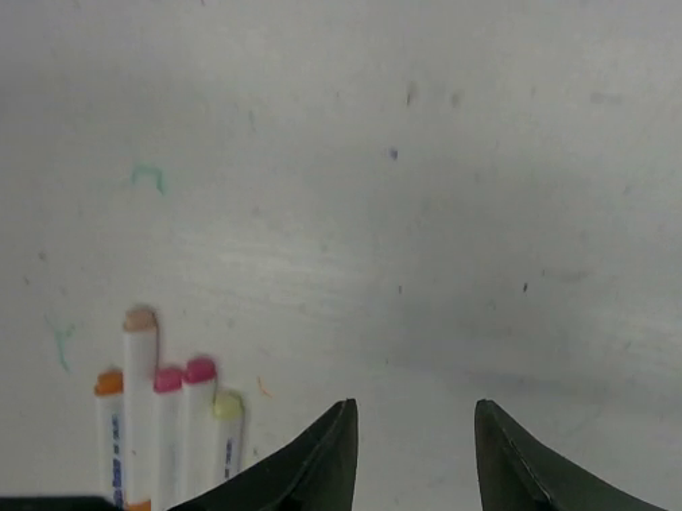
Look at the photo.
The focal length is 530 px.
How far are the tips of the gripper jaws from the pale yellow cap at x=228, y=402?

10.9 centimetres

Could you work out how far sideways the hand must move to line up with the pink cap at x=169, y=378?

left 10.5 centimetres

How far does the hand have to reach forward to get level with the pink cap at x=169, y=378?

4.4 centimetres

